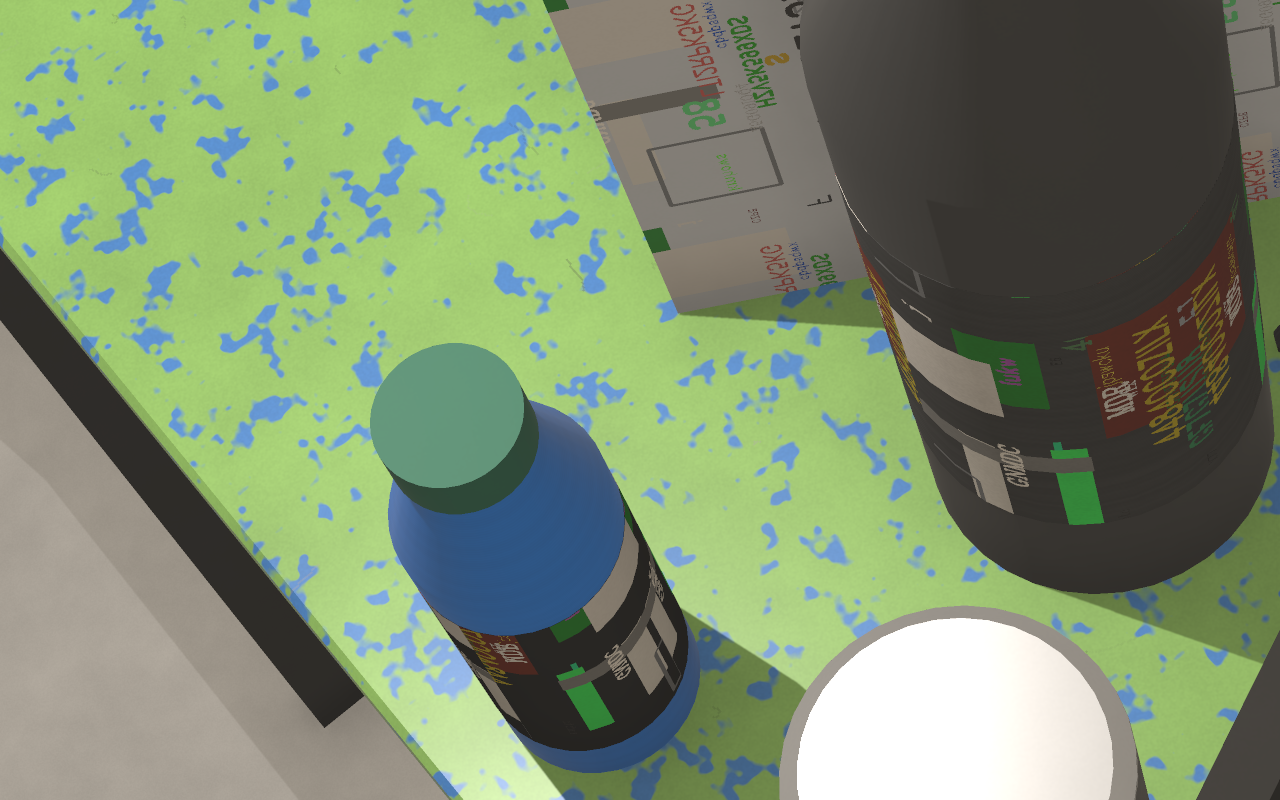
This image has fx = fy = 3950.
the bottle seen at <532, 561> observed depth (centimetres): 76.8
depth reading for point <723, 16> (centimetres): 79.1
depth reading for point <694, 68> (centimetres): 80.8
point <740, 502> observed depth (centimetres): 88.5
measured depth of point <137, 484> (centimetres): 146.2
